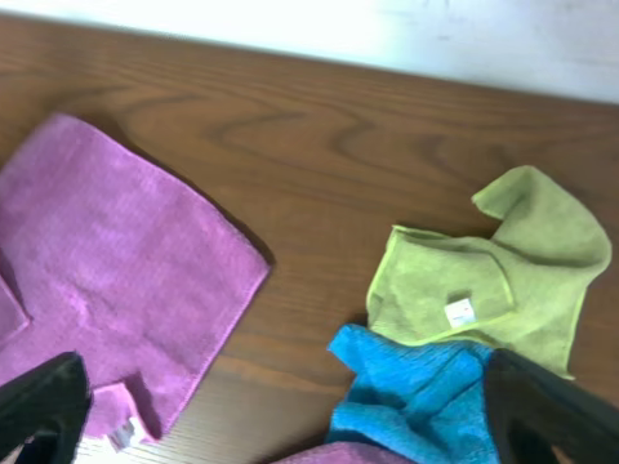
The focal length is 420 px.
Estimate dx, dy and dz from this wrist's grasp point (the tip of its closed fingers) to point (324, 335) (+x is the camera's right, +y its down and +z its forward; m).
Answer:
(0.021, 0.067, 0.318)

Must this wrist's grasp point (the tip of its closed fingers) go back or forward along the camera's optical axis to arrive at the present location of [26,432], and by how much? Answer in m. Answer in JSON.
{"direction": "back", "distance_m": 0.025}

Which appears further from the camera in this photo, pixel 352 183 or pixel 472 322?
pixel 352 183

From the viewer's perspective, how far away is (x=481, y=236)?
433 mm

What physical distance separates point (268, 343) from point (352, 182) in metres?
0.186

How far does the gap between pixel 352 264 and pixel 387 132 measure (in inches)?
5.87

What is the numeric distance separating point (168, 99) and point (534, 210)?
1.278 ft

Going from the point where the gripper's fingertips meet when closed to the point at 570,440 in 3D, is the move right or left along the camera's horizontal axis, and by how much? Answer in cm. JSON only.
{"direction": "right", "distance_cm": 5.0}

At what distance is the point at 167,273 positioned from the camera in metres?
0.422

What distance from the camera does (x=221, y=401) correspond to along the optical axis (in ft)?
1.308

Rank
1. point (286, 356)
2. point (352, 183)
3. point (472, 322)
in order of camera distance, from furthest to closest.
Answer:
1. point (352, 183)
2. point (286, 356)
3. point (472, 322)

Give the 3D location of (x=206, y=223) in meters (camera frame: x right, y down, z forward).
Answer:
(-0.108, -0.009, 0.432)

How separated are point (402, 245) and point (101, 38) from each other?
42.1cm

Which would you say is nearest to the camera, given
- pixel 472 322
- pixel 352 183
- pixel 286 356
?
pixel 472 322

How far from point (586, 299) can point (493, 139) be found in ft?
0.596

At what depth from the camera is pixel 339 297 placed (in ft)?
1.379

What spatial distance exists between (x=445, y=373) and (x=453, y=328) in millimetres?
41

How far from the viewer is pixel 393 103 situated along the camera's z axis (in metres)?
0.463

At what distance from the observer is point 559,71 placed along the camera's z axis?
43.9 cm

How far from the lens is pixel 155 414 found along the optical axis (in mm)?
394

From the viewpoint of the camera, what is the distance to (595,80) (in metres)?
0.442

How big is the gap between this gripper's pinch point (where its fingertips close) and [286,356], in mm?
326

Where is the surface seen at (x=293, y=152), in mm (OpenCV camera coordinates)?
(-18, -85, 450)

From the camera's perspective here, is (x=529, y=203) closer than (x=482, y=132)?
Yes

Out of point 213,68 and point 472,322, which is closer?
point 472,322

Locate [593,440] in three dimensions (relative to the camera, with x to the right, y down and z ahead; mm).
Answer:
(43, 31, 66)

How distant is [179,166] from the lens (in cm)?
44.6
